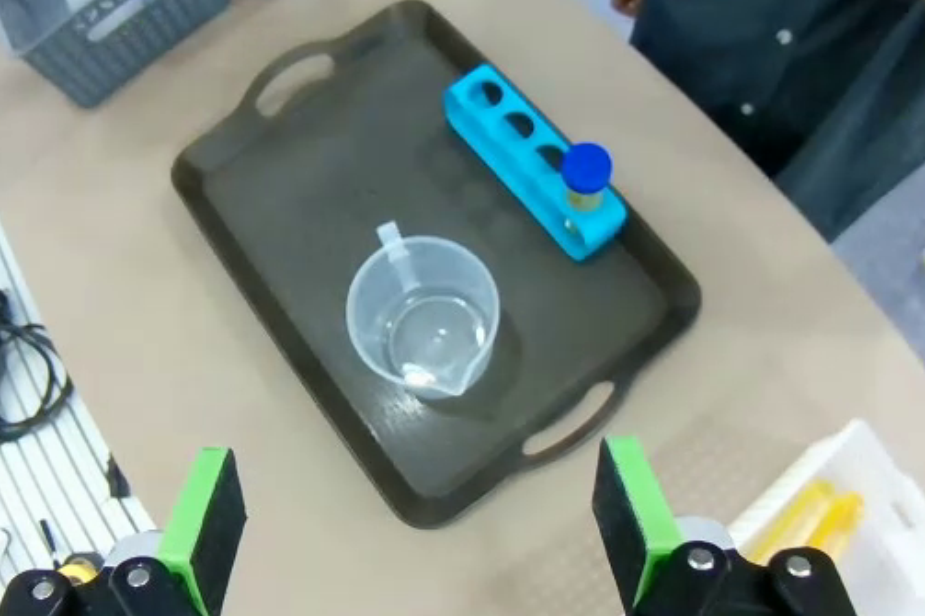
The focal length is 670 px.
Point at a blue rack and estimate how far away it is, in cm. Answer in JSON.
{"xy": [501, 125], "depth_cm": 50.8}
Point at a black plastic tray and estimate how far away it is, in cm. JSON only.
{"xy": [287, 190], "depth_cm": 57.7}
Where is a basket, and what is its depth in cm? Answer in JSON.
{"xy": [96, 48], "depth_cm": 58.0}
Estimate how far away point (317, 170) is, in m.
0.578
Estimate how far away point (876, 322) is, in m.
0.478
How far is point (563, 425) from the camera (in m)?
0.484
